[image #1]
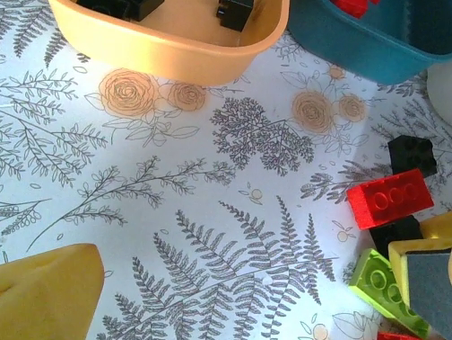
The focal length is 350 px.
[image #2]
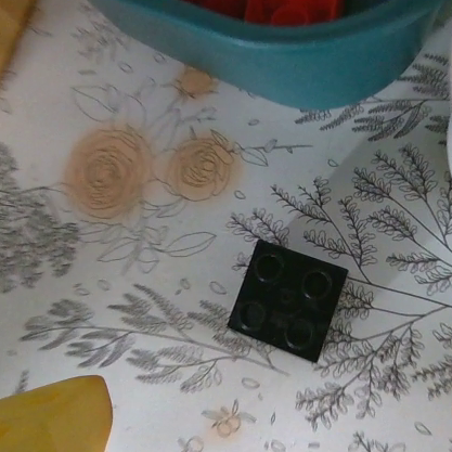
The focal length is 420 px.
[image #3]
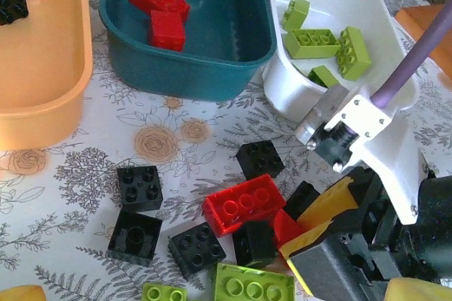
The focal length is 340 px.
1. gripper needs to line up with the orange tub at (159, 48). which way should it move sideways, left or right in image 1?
left
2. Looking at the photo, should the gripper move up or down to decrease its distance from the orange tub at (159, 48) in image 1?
up
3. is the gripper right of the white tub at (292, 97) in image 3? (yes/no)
no
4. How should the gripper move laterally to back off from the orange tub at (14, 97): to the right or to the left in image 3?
right
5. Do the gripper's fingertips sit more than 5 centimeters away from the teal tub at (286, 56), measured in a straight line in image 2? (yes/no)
yes
